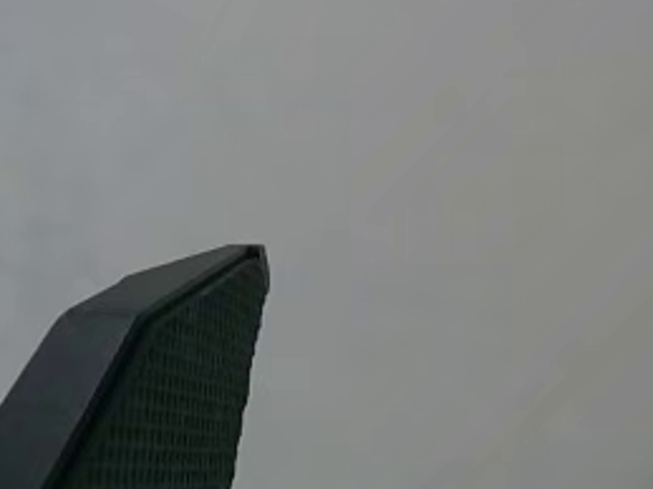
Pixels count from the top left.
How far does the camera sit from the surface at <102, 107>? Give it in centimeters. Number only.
20.4

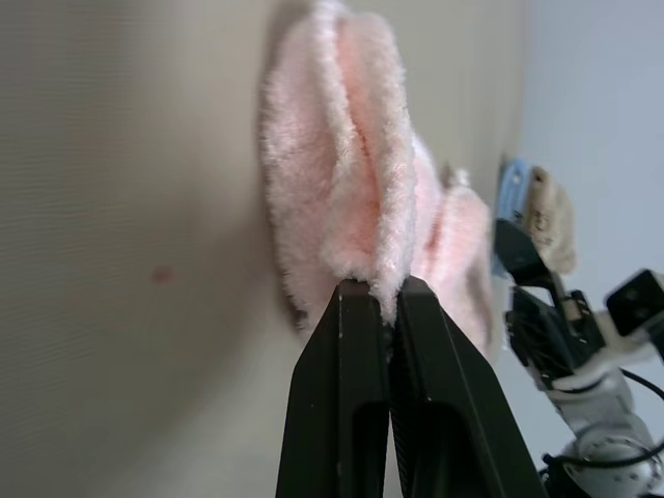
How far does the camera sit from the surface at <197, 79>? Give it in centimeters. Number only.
9.7

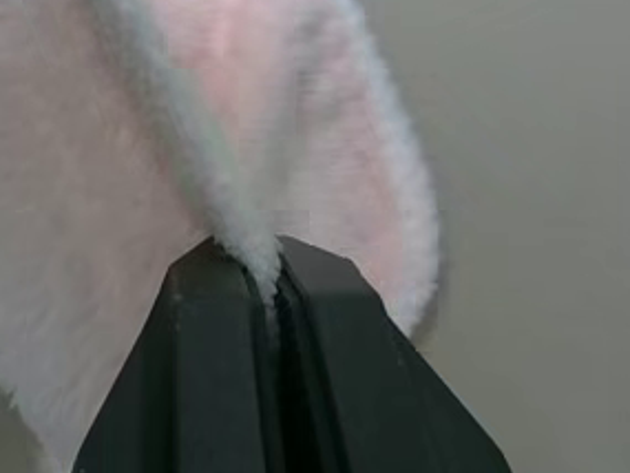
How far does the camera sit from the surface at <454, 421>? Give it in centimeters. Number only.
7.3

